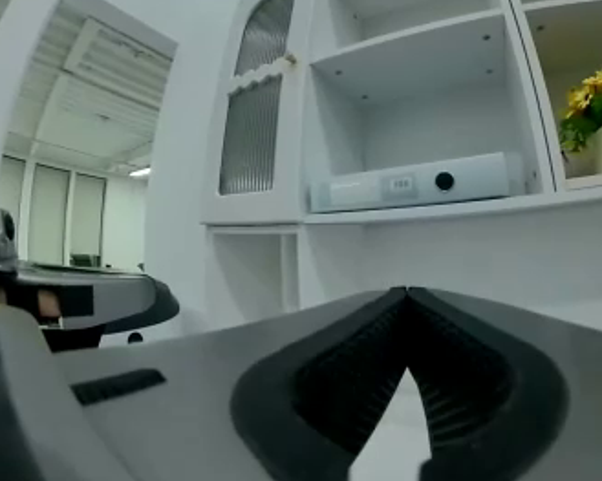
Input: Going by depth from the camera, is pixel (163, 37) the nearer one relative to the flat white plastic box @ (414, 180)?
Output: no
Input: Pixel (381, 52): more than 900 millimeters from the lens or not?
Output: no
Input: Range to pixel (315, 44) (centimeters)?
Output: 51.6 centimeters
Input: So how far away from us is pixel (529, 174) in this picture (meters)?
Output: 0.341 meters
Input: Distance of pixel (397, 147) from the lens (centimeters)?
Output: 63.0 centimeters
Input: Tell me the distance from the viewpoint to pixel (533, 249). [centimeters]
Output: 45.3 centimeters
